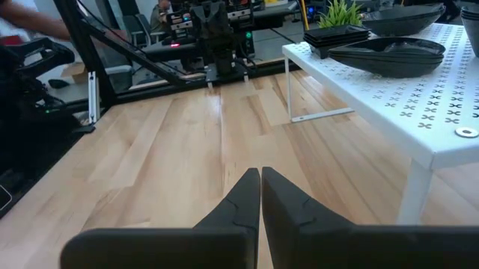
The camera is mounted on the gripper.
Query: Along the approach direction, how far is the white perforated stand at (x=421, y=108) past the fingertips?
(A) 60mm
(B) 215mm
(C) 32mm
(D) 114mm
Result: A
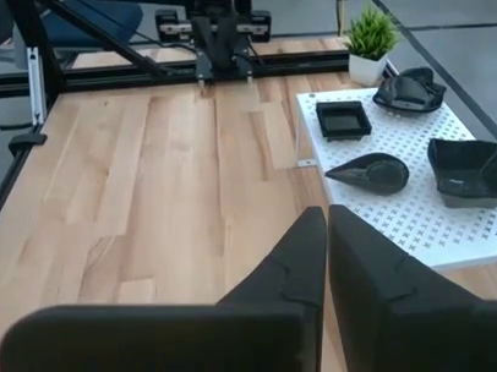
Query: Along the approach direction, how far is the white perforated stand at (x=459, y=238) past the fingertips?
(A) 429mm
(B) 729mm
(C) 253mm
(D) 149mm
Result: C
